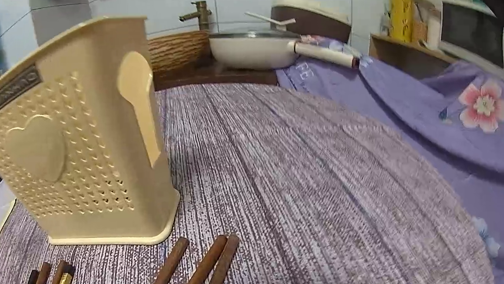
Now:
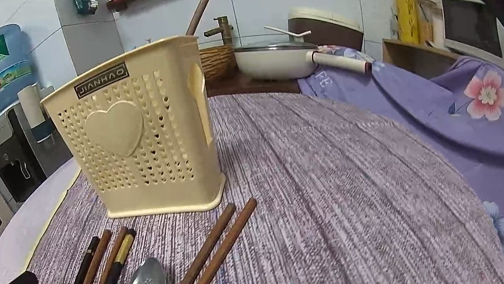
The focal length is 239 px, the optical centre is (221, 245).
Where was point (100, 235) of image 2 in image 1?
[39, 268]
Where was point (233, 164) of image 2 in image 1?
[191, 176]
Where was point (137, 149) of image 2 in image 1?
[63, 173]
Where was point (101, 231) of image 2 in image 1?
[40, 262]
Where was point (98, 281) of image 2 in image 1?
out of view
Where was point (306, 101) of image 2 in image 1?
[284, 96]
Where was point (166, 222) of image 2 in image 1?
[107, 257]
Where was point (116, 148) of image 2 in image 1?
[41, 172]
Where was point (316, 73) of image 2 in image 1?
[297, 64]
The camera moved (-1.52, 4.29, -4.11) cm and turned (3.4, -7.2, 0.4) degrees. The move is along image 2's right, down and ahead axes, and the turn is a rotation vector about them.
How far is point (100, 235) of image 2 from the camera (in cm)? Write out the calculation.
Same point in image 1: (39, 268)
Lens distortion: too large to triangulate
Estimated depth ≈ 23.6 cm
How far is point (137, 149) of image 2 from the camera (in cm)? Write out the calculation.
Same point in image 1: (63, 173)
Lens distortion: too large to triangulate
Estimated depth ≈ 18.1 cm
